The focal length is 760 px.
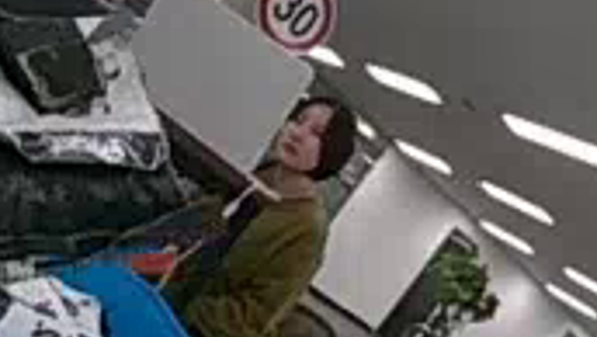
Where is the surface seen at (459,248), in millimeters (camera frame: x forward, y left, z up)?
(7536, -1652, -814)

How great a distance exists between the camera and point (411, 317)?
7.491 metres

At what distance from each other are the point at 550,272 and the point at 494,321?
76.7 centimetres

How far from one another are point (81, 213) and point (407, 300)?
747.2 centimetres

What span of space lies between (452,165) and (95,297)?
7.660m

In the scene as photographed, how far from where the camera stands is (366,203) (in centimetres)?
760.0

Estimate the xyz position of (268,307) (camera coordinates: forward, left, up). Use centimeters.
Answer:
(201.6, 7.4, -37.1)

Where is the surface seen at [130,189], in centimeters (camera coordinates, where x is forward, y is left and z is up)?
(27.0, 5.7, -0.8)

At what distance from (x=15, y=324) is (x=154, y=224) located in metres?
0.300

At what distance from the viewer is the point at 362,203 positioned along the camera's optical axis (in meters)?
7.603

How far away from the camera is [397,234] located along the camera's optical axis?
7.529m

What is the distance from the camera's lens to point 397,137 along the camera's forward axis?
8.786 meters

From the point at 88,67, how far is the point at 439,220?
24.328ft

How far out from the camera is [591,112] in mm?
4687

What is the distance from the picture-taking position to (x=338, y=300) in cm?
746.7

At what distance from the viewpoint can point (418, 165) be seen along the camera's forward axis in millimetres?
7742

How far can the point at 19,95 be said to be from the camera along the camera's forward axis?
0.273 meters
